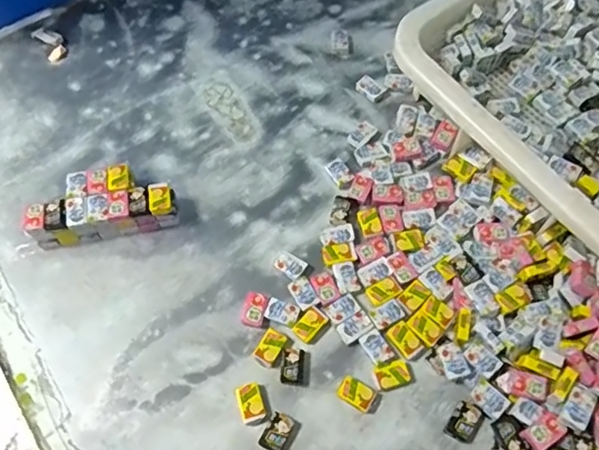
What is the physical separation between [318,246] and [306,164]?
86mm

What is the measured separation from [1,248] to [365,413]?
33.0cm

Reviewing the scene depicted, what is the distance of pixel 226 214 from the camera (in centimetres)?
49.2

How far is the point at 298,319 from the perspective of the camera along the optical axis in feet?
1.445

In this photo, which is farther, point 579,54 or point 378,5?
point 378,5

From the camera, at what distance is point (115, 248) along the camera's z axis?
47.5cm

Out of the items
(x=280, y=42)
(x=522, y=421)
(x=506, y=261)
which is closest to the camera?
(x=522, y=421)

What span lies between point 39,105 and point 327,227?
31.0 centimetres

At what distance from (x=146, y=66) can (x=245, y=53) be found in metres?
0.101

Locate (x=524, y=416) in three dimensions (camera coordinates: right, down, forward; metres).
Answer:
(0.160, 0.136, 0.401)

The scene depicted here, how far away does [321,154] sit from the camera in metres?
0.521

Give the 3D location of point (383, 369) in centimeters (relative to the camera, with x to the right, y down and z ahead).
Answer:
(6.4, 10.9, 42.4)

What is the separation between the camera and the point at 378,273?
0.457 meters

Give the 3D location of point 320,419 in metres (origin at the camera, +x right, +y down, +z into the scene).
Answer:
(0.015, 0.143, 0.413)

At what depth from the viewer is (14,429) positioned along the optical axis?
1.334 feet

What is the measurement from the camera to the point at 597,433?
1.279 ft

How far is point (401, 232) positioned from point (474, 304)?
0.270 ft

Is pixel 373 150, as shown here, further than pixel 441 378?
Yes

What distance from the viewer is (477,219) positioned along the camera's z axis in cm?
48.1

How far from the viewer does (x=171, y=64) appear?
572mm

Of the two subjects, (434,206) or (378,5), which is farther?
(378,5)

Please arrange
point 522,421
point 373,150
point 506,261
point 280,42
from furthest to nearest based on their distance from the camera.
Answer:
point 280,42
point 373,150
point 506,261
point 522,421
